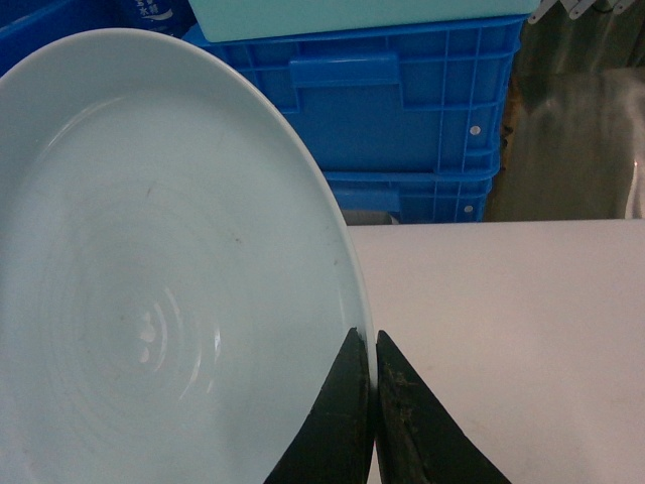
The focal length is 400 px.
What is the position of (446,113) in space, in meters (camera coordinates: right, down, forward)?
(0.118, -0.141, 0.408)

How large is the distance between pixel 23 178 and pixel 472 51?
1.166 feet

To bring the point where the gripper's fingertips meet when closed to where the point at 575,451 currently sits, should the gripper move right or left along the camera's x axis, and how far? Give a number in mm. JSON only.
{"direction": "right", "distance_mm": 177}

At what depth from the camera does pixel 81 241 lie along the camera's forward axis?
0.459 ft

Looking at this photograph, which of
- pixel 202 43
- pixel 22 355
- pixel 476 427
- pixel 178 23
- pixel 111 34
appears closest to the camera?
pixel 111 34

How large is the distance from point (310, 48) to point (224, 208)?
31.6 cm

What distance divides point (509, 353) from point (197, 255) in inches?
12.82

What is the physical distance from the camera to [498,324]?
38.4 centimetres

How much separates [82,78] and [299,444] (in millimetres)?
124

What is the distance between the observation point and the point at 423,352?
0.374 meters

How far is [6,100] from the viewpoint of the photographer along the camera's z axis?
0.123 m

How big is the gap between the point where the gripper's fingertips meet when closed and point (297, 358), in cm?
2.1

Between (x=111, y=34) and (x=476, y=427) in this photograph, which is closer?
(x=111, y=34)

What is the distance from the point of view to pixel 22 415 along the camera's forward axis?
0.472ft

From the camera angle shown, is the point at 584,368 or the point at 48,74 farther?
the point at 584,368

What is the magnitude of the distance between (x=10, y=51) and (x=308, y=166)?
67.8 cm

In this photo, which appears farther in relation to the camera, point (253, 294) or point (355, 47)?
point (355, 47)

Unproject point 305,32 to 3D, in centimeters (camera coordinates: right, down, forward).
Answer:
(-2.3, -20.1, 36.6)

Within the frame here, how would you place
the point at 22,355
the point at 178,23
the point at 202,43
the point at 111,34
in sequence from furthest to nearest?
the point at 178,23
the point at 202,43
the point at 22,355
the point at 111,34

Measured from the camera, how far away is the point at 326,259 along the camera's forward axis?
0.104 meters

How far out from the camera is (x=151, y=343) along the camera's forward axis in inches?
5.19

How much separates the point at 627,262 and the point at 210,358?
0.444 meters

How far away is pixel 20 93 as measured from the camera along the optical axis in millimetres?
122

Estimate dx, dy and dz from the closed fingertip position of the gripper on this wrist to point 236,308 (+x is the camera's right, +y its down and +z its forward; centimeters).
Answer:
(-3.7, -0.6, 1.9)

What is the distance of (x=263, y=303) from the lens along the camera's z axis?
4.54 inches

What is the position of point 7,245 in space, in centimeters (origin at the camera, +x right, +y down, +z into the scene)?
(-11.6, -0.3, 14.4)

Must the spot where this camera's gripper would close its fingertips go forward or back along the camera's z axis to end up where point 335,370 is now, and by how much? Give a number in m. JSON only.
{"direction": "back", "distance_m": 0.021}
